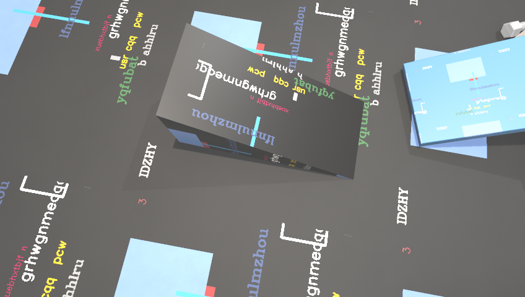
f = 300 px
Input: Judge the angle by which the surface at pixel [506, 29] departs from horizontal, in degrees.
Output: 90°.
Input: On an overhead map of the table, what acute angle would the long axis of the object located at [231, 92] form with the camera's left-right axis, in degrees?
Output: 12°.
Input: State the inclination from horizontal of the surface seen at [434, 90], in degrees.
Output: 22°.
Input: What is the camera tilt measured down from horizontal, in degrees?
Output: 75°.
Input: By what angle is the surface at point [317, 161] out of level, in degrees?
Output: 23°.
